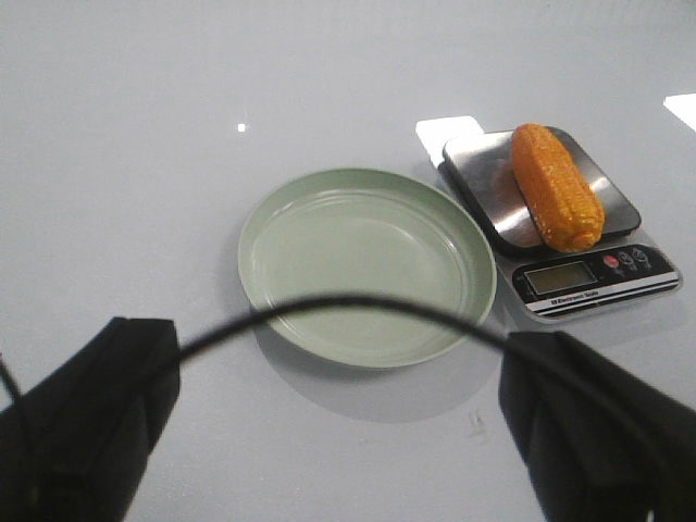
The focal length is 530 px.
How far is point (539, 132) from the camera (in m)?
0.46
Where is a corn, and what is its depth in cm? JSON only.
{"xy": [567, 211], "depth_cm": 39.7}
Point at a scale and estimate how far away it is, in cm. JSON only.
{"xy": [557, 285], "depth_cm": 41.1}
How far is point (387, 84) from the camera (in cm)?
63.4
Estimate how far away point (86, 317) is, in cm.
38.2
